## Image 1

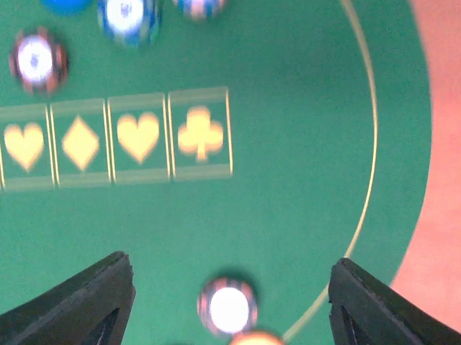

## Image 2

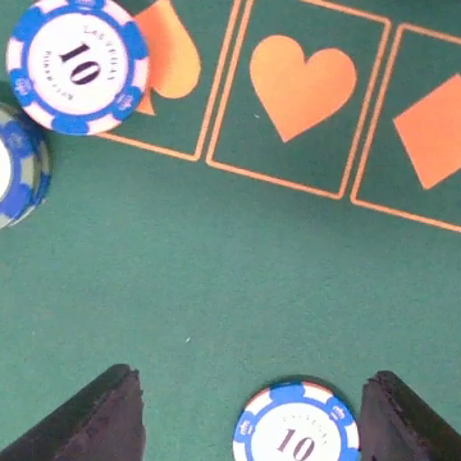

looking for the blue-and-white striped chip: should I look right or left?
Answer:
left
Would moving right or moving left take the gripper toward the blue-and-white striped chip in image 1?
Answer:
left
